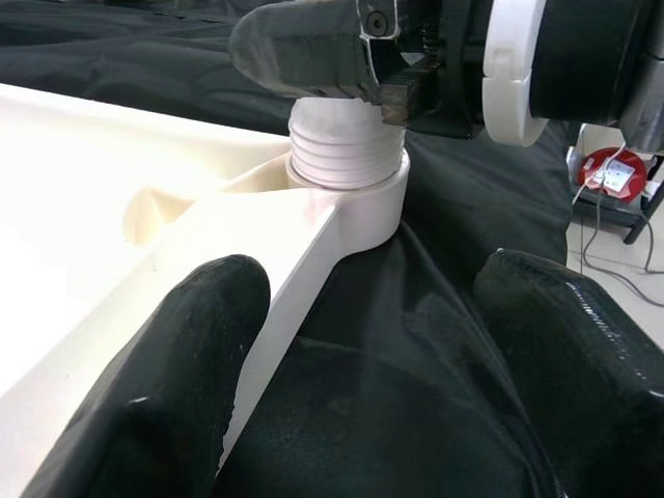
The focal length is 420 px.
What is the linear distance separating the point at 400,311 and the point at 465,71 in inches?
3.63

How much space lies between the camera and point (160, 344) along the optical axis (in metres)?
0.06

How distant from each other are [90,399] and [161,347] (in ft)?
0.04

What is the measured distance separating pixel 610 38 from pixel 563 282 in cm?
5.5

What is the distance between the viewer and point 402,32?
105mm

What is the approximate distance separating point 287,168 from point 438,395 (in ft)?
0.35

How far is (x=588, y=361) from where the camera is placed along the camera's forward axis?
63 mm

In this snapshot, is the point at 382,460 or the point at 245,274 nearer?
the point at 245,274

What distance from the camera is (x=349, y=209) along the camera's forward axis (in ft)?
0.56

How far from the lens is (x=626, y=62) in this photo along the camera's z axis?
92 millimetres

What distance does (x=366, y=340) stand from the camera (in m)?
0.15

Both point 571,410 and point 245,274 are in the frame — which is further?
point 245,274

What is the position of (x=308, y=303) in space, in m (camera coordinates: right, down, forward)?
(-0.011, 0.020, 0.160)

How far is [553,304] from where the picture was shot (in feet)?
0.24

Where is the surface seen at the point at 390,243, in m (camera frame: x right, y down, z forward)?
(0.023, -0.003, 0.192)

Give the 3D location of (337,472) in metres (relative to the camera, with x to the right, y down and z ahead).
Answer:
(0.000, 0.063, 0.120)

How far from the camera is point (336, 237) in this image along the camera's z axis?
17.3cm

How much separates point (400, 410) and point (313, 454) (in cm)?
3.1

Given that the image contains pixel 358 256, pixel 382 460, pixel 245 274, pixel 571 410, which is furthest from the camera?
pixel 358 256

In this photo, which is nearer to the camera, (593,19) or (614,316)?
(614,316)

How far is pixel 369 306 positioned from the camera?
0.17 metres

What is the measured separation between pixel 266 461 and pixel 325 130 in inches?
4.32

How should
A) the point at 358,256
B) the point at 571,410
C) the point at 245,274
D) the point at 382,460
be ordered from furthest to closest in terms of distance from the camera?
the point at 358,256
the point at 382,460
the point at 245,274
the point at 571,410
